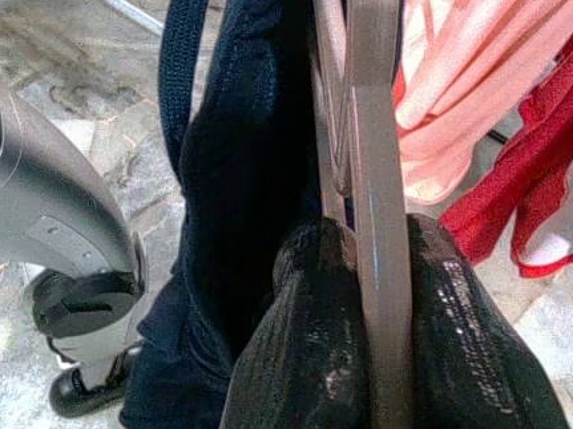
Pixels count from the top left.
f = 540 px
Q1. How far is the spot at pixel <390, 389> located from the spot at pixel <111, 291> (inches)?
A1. 14.0 in

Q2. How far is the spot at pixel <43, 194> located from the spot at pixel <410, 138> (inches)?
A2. 15.5 in

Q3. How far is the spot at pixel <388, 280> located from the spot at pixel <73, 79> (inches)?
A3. 39.8 in

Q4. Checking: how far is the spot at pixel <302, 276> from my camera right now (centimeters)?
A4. 7.0 cm

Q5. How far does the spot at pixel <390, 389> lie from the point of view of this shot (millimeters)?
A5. 63 mm

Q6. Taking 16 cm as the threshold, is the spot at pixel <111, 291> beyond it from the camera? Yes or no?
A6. yes

